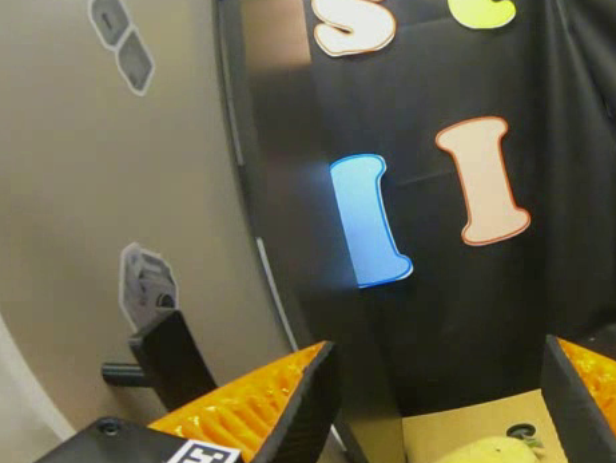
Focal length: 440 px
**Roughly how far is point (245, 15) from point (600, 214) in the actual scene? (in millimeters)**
866 mm

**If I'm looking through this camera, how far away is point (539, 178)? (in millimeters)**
840 mm

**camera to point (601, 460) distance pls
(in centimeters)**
6.9 cm

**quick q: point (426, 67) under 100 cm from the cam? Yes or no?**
yes

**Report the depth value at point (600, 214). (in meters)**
0.782 m

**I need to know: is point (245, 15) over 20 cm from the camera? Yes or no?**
yes

